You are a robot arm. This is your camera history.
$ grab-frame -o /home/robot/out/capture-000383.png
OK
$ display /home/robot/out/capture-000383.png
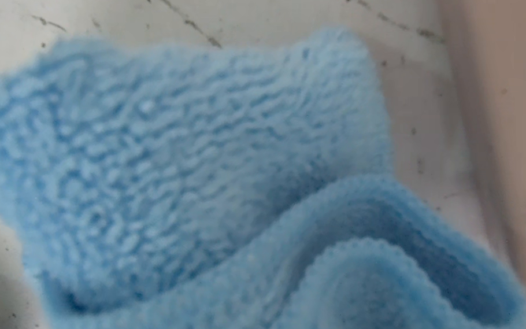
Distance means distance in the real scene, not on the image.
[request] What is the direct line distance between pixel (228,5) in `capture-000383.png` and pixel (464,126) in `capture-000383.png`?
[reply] Approx. 7.1 cm
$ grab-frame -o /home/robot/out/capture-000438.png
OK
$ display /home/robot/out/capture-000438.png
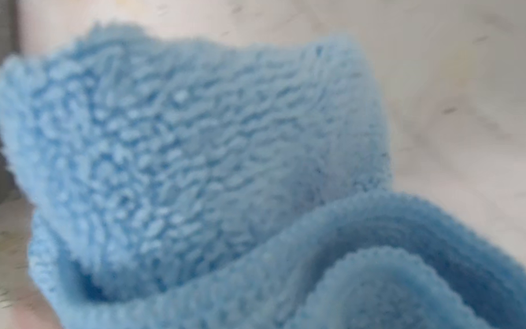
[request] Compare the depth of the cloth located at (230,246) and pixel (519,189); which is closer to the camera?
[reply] The cloth located at (230,246)
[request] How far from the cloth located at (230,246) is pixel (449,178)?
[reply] Approx. 12.3 cm
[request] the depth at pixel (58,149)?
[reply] Approx. 5.1 cm
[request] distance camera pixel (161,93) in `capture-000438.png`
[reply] Approx. 5.3 cm
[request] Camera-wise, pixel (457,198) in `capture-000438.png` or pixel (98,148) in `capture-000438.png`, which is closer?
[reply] Pixel (98,148) in `capture-000438.png`
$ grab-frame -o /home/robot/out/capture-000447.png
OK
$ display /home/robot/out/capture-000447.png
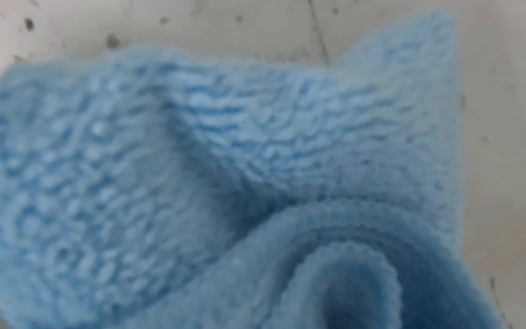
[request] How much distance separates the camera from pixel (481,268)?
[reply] Approx. 9.6 cm
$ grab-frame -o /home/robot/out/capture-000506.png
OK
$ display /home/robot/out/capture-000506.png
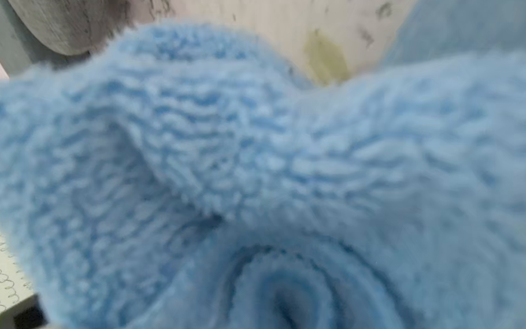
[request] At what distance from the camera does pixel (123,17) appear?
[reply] Approx. 18.7 cm
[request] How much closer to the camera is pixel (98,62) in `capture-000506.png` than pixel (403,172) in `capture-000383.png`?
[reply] 5.5 cm
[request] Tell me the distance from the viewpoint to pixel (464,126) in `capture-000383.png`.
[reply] Approx. 10.6 cm
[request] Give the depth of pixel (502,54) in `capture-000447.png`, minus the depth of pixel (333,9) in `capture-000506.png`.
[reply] -2.2 cm
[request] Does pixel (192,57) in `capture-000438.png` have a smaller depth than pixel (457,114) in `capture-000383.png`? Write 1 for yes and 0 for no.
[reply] 1
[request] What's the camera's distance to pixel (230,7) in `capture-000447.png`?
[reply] Approx. 8.8 cm
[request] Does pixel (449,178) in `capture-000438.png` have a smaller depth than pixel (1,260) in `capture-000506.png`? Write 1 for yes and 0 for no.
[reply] 1
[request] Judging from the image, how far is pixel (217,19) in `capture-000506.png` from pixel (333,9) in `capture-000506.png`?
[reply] Approx. 5.0 cm
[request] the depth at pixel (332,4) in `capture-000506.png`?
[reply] Approx. 10.5 cm
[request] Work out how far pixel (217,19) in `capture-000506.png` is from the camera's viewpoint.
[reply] Approx. 14.0 cm
